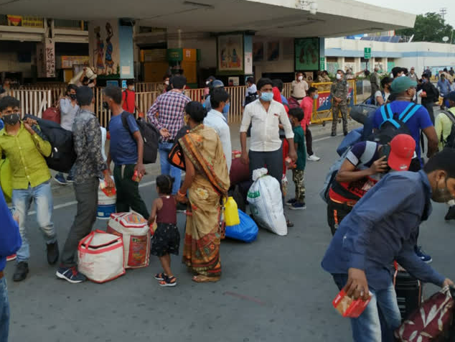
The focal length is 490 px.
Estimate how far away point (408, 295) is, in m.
3.203
